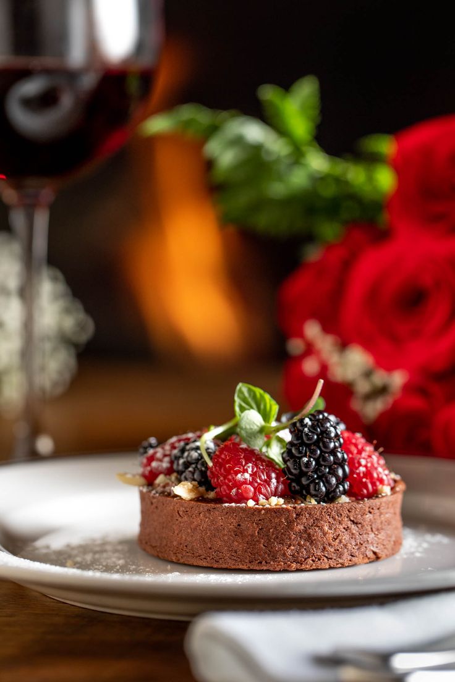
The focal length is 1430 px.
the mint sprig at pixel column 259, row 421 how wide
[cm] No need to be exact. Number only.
3

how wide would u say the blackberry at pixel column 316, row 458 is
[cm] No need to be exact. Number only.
2

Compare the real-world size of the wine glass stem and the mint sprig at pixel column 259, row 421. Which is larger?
wine glass stem

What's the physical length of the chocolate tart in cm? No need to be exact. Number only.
8

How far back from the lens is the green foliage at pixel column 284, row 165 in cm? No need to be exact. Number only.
59

